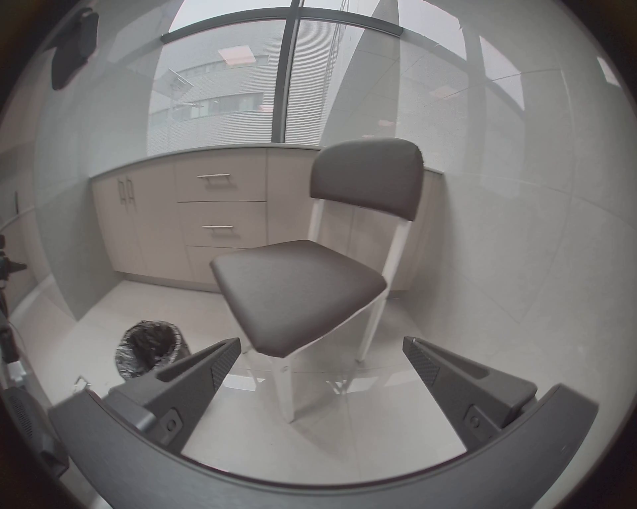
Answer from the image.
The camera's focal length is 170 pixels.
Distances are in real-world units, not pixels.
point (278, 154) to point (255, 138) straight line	21.7 inches
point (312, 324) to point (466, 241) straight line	27.1 inches
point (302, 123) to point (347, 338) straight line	50.1 inches
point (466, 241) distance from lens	21.9 inches
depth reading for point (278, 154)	24.1 inches
